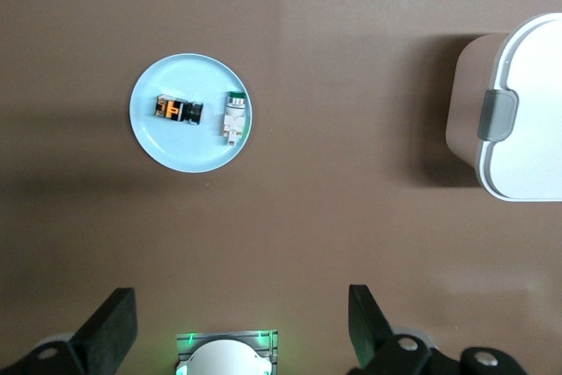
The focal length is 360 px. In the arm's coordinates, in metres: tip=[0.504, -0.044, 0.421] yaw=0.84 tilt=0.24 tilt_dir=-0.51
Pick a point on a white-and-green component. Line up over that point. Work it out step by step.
White-and-green component: at (233, 115)
Spot straight below the gripper: (246, 114)
Offset right in the picture ≈ -0.019 m
Offset up in the picture ≈ 0.000 m
Picture right, in the arm's axes = (cos(yaw), sin(yaw)) = (cos(0.84), sin(0.84)) = (0.667, 0.745)
Picture up, in the arm's axes = (-sin(yaw), cos(yaw)) = (-0.745, 0.667)
Move = offset right · picture right + offset up · picture up = -0.019 · (0.667, 0.745) + 0.000 · (-0.745, 0.667) = (-0.013, -0.014) m
Goal = tip + move = (0.504, -0.044) + (-0.013, -0.014) = (0.491, -0.058) m
Distance to move = √((-0.013)² + (-0.014)²) = 0.019 m
Lined up already (within 0.02 m)? 0.019 < 0.02, so yes
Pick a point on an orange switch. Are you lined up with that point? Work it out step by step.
Orange switch: at (174, 110)
Spot straight below the gripper: (246, 114)
Offset right in the picture ≈ -0.107 m
Offset up in the picture ≈ 0.012 m
Picture right, in the arm's axes = (cos(yaw), sin(yaw)) = (cos(0.84), sin(0.84)) = (0.667, 0.745)
Picture up, in the arm's axes = (-sin(yaw), cos(yaw)) = (-0.745, 0.667)
Move = offset right · picture right + offset up · picture up = -0.107 · (0.667, 0.745) + 0.012 · (-0.745, 0.667) = (-0.080, -0.072) m
Goal = tip + move = (0.504, -0.044) + (-0.080, -0.072) = (0.424, -0.116) m
Distance to move = √((-0.080)² + (-0.072)²) = 0.108 m
Lined up (within 0.02 m)? 0.108 ≥ 0.02, so no
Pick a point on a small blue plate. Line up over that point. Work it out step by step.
Small blue plate: at (176, 145)
Spot straight below the gripper: (246, 114)
Offset right in the picture ≈ -0.113 m
Offset up in the picture ≈ -0.050 m
Picture right, in the arm's axes = (cos(yaw), sin(yaw)) = (cos(0.84), sin(0.84)) = (0.667, 0.745)
Picture up, in the arm's axes = (-sin(yaw), cos(yaw)) = (-0.745, 0.667)
Move = offset right · picture right + offset up · picture up = -0.113 · (0.667, 0.745) + (-0.050) · (-0.745, 0.667) = (-0.038, -0.118) m
Goal = tip + move = (0.504, -0.044) + (-0.038, -0.118) = (0.466, -0.162) m
Distance to move = √((-0.038)² + (-0.118)²) = 0.124 m
Lined up already (within 0.02 m)? 0.124 ≥ 0.02, so no
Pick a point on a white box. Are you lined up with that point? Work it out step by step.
White box: at (515, 115)
Spot straight below the gripper: (246, 114)
Offset right in the picture ≈ 0.334 m
Offset up in the picture ≈ 0.015 m
Picture right, in the arm's axes = (cos(yaw), sin(yaw)) = (cos(0.84), sin(0.84)) = (0.667, 0.745)
Picture up, in the arm's axes = (-sin(yaw), cos(yaw)) = (-0.745, 0.667)
Move = offset right · picture right + offset up · picture up = 0.334 · (0.667, 0.745) + 0.015 · (-0.745, 0.667) = (0.212, 0.259) m
Goal = tip + move = (0.504, -0.044) + (0.212, 0.259) = (0.716, 0.215) m
Distance to move = √(0.212² + 0.259²) = 0.335 m
Lined up (within 0.02 m)? 0.335 ≥ 0.02, so no
